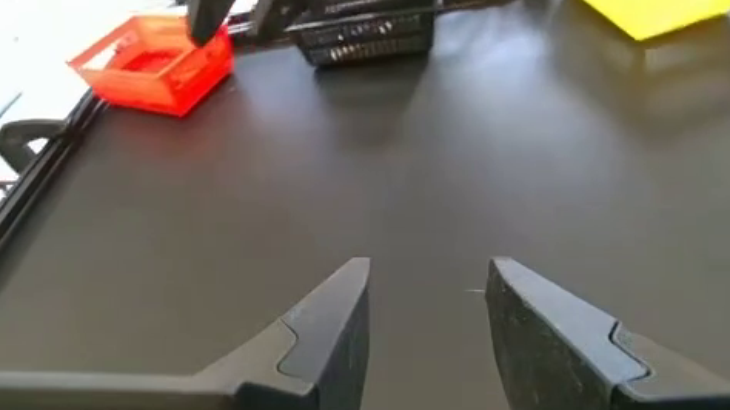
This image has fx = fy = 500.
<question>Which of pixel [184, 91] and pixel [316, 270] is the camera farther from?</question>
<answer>I'd go with pixel [184, 91].</answer>
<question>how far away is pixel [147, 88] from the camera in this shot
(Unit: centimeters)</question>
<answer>Pixel [147, 88] sits about 48.6 cm away.</answer>
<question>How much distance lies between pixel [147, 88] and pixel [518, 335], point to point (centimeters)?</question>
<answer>Looks like 48.8 cm.</answer>
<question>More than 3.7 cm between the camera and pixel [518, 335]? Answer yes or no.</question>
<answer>yes</answer>
